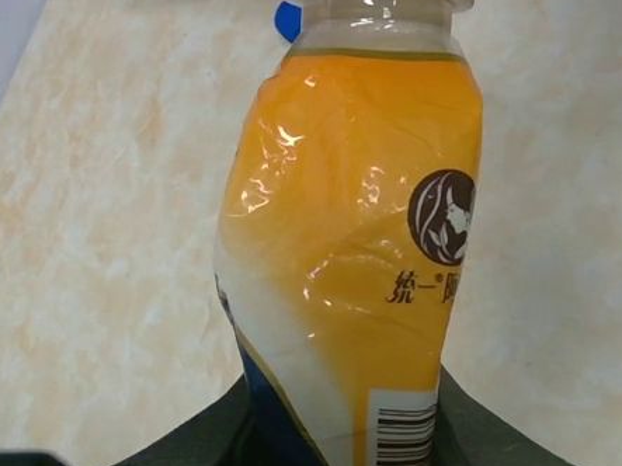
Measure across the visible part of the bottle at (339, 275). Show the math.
Actual size: about 3.6 cm
Opposite edges: (215, 259), (455, 291)
Size in pixels = sqrt((455 - 215)^2 + (291 - 259)^2) = 242 px
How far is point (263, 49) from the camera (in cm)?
40.5
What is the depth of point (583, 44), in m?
0.283
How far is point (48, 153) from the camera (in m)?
0.524
